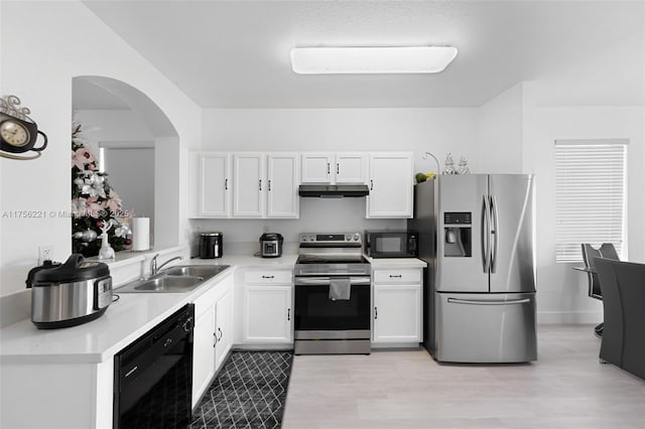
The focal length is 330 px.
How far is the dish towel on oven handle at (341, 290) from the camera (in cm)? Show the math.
Edge pixels: (339, 278), (339, 300)
Physical span ≈ 21.2 cm
Span in the image = 300 - 278 = 22 px
Distance from the camera = focal length · physical span / span in the image = 330 · 21.2 / 22 = 318.0 cm
